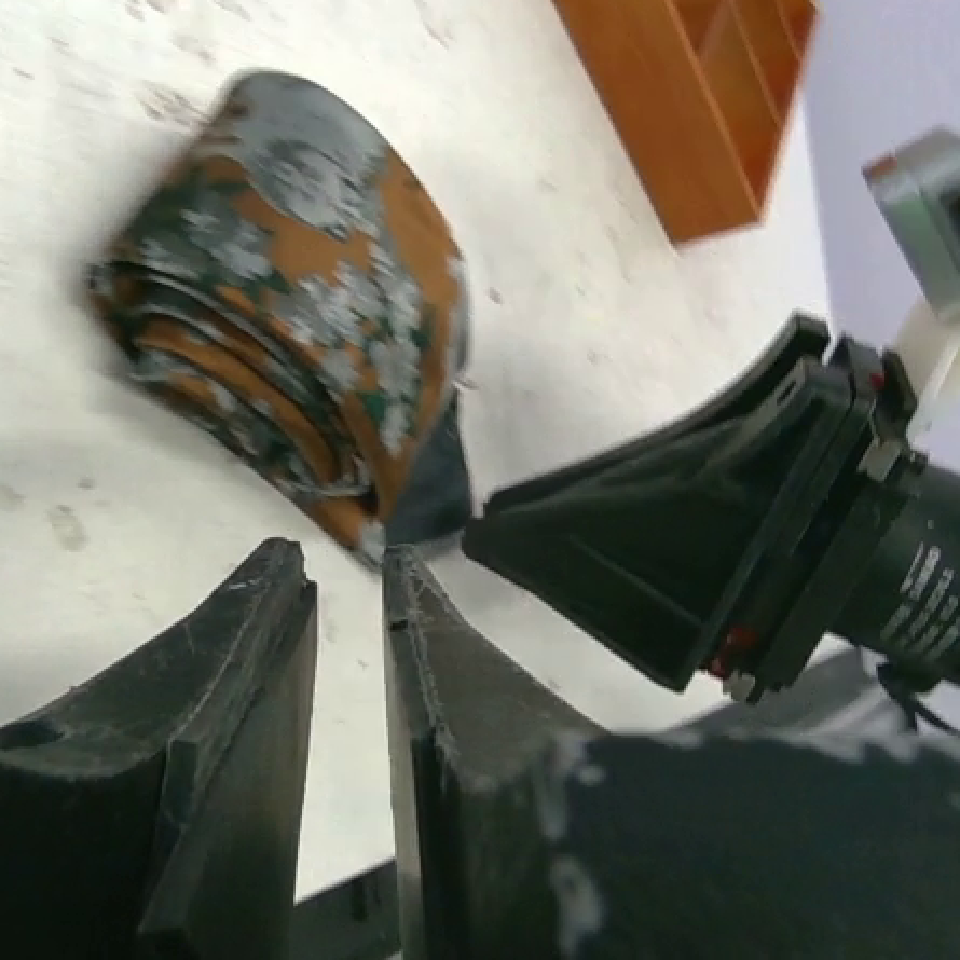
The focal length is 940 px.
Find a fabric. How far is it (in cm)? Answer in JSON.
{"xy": [275, 281], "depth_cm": 20.7}
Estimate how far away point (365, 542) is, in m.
0.288
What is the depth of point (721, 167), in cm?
46.9
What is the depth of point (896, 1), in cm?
76.1
